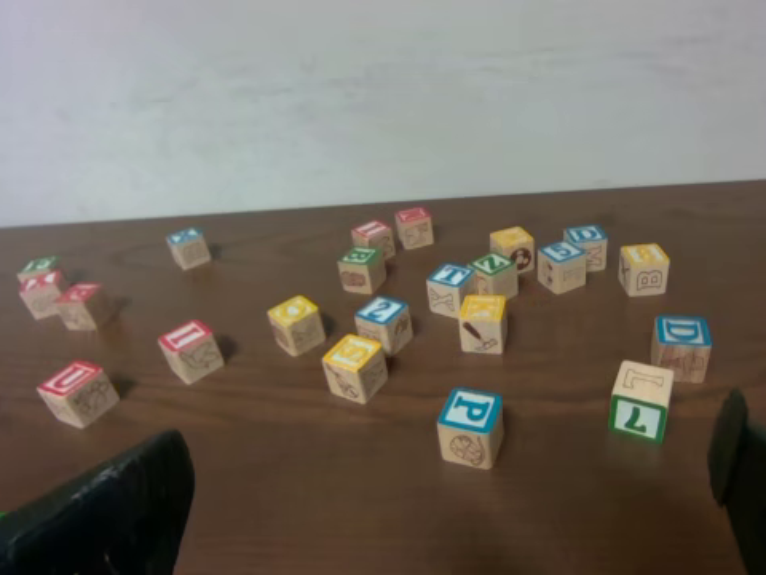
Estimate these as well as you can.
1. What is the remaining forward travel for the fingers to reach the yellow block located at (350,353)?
21.8 centimeters
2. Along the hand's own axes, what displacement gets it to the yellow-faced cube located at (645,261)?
right: 15.4 centimeters, then down: 8.0 centimeters, then forward: 30.6 centimeters
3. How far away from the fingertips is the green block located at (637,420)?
23.0 centimeters
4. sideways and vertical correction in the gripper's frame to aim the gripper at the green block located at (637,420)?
right: 10.7 centimeters, then down: 12.1 centimeters
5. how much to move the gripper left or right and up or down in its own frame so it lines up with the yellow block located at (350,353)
left: 6.4 centimeters, then down: 11.1 centimeters
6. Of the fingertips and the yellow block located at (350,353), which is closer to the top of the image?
the yellow block located at (350,353)
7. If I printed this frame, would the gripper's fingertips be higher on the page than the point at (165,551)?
yes
